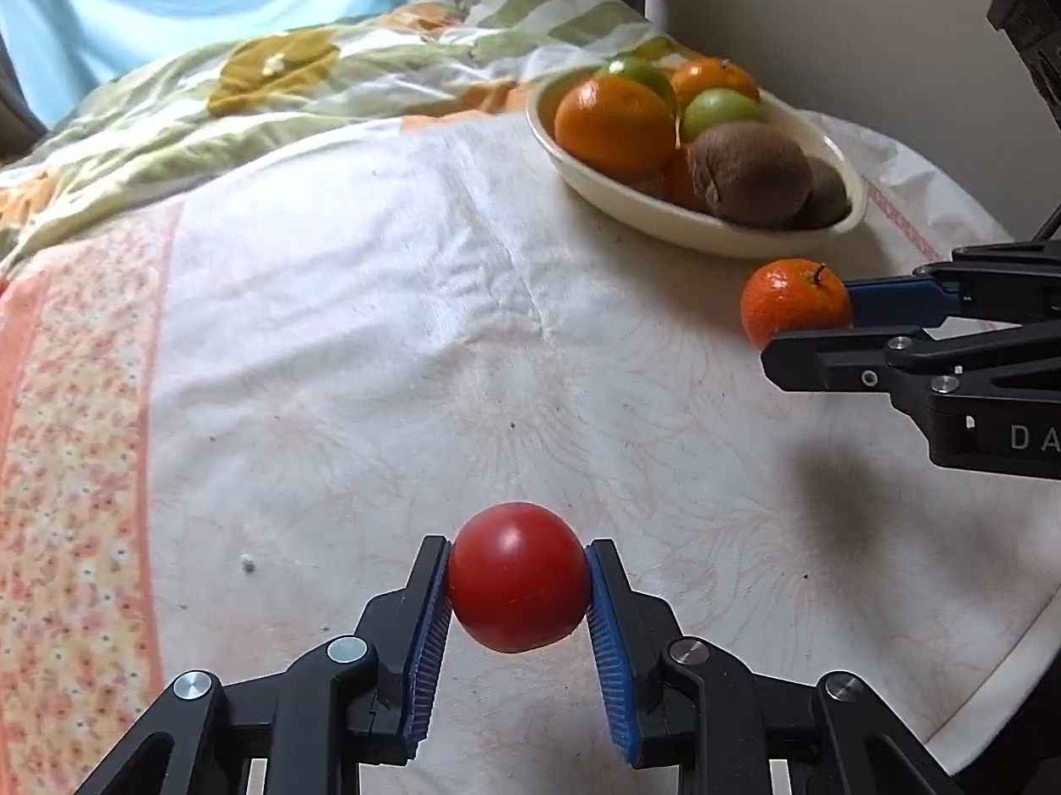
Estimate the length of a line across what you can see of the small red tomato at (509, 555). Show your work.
Actual span: about 3.1 cm
Edges: (493, 506), (540, 646)
Span in the image = sqrt((540 - 493)^2 + (646 - 506)^2) = 148 px
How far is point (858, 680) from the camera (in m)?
0.062
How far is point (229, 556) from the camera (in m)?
0.155
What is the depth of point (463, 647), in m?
0.144
